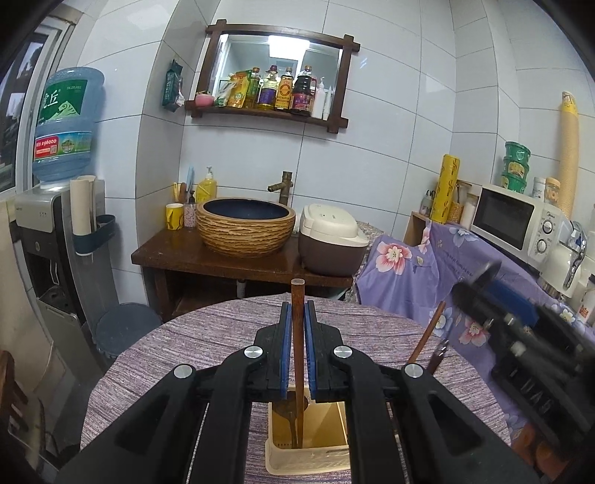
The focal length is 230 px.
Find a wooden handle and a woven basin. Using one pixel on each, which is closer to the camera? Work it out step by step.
Wooden handle: at (441, 306), depth ≈ 20.6 cm
Woven basin: at (238, 227), depth ≈ 68.5 cm
Comparison: 20.6 < 68.5
Closer to the camera: wooden handle
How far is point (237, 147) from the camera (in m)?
0.977
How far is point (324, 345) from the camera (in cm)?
8.1
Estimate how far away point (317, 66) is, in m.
0.855
